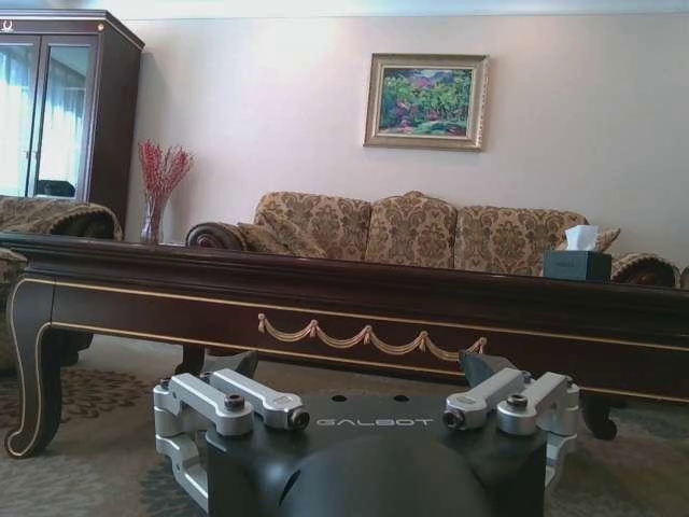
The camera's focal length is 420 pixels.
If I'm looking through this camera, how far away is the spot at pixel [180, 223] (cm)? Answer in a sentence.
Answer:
From where the picture was taken, the spot at pixel [180, 223] is about 320 centimetres away.
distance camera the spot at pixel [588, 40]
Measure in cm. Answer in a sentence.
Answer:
The z-distance from the camera to the spot at pixel [588, 40] is 277 centimetres.
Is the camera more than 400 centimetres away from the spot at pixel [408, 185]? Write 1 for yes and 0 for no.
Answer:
0
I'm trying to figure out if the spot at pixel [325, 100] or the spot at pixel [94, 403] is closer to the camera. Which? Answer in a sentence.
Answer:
The nearer to the camera, of the spot at pixel [325, 100] and the spot at pixel [94, 403], is the spot at pixel [94, 403].
